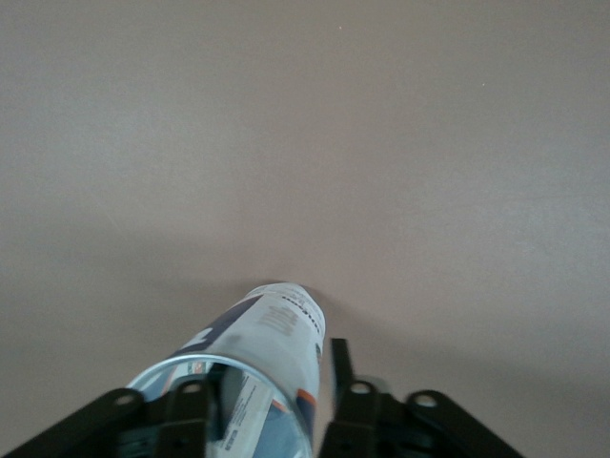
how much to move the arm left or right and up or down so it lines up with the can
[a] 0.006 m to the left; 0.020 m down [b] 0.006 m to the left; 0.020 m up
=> [b] 0.006 m to the left; 0.020 m up
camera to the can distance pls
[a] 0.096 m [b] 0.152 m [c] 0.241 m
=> [b] 0.152 m
